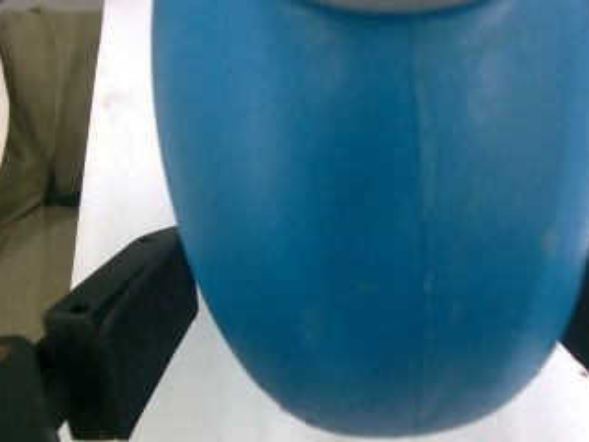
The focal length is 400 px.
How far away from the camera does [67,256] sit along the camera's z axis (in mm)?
333

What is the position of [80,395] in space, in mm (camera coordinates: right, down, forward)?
(-34, 27, 66)

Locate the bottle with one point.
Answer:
[380, 210]

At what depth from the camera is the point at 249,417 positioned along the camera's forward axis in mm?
182

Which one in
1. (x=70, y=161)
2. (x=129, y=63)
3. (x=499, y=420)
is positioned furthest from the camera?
(x=70, y=161)

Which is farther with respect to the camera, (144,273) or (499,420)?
(499,420)

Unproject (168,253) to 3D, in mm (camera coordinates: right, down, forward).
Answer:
(-26, 7, 86)

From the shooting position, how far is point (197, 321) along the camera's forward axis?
0.648 ft

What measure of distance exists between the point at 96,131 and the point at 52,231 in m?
0.15

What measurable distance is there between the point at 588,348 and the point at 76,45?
437 millimetres

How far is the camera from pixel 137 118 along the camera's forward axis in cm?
23.7

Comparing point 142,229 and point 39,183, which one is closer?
point 142,229

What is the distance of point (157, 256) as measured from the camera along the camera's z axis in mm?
83

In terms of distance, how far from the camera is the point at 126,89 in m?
0.24

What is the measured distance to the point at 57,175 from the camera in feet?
1.33

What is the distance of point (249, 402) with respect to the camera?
184mm

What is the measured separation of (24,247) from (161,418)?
0.715 ft

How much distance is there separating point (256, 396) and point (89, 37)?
36.4 cm
